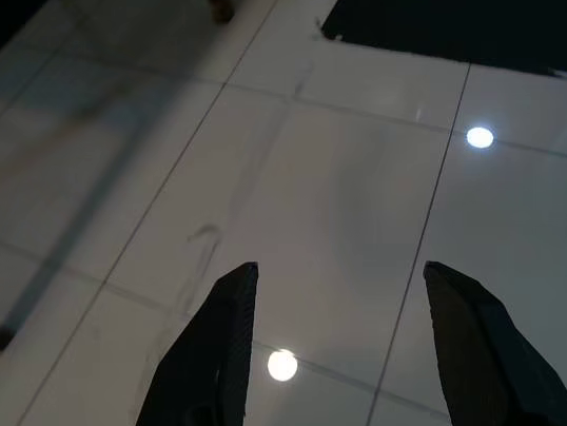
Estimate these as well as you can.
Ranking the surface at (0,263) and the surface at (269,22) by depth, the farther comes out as the surface at (269,22).
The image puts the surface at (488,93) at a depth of 92 centimeters.
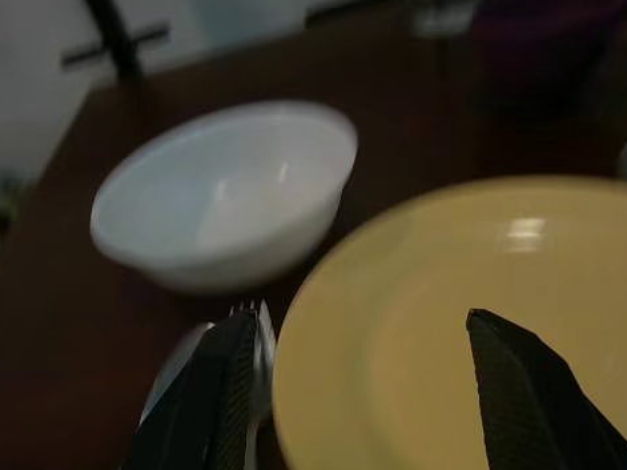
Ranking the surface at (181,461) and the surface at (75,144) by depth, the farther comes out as the surface at (75,144).
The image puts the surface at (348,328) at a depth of 23 centimeters.
